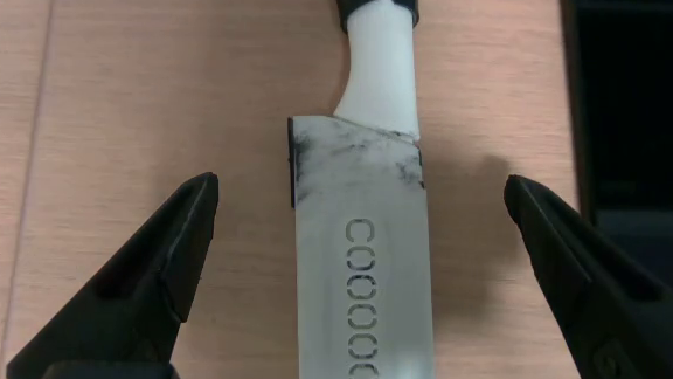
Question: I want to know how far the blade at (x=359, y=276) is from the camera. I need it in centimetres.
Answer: 12.2

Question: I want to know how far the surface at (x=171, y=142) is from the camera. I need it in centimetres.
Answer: 15.0

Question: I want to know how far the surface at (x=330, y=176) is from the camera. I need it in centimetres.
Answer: 12.7

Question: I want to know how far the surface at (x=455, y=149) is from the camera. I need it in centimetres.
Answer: 15.2

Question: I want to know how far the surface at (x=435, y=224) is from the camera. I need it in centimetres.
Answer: 14.8

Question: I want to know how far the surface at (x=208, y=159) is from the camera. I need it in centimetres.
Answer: 15.0

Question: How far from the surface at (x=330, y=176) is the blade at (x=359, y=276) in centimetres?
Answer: 3.4

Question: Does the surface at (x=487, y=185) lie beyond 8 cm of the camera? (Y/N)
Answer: Y

